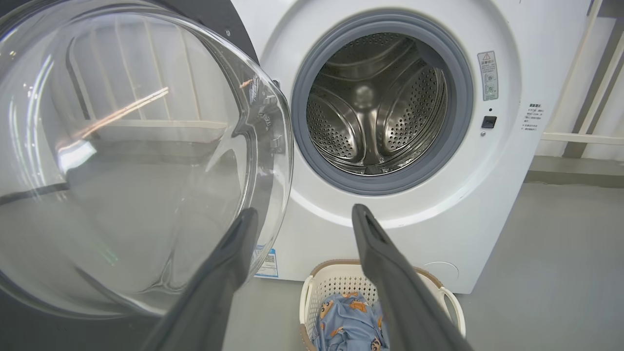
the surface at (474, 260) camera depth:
54.9 centimeters
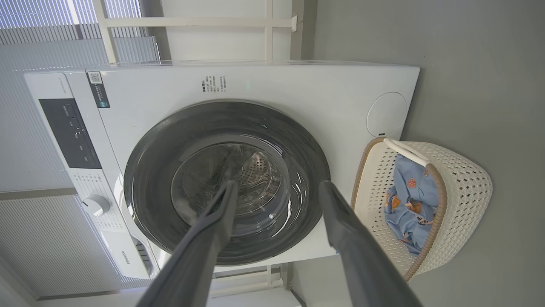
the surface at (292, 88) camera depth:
43.3 centimeters
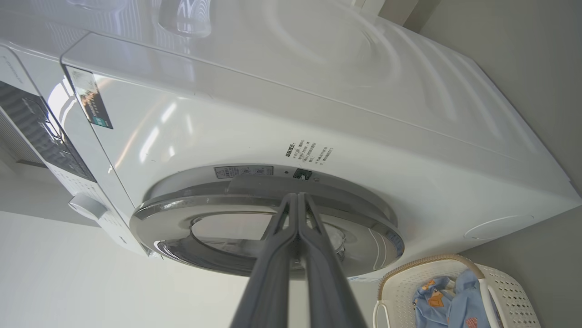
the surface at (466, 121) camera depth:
35.4 centimeters
